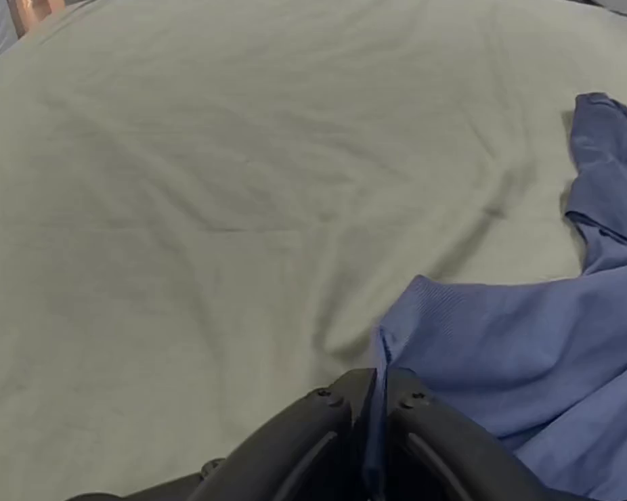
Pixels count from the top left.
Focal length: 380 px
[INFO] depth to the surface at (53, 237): 280 mm
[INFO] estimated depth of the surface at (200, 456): 183 mm
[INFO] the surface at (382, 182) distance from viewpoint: 299 mm
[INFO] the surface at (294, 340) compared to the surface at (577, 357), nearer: the surface at (577, 357)
